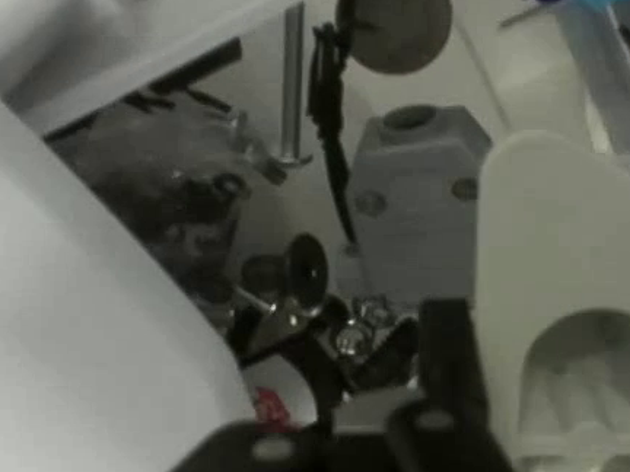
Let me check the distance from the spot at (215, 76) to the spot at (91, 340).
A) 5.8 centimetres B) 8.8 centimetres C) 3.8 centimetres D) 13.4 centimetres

A

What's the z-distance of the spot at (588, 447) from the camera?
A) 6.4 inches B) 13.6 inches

A

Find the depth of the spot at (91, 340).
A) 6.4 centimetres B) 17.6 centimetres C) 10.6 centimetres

B

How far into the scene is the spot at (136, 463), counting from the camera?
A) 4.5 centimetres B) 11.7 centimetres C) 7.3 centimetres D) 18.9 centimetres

D

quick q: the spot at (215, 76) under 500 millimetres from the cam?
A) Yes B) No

A

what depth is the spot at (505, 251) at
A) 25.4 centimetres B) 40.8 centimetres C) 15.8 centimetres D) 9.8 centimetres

C

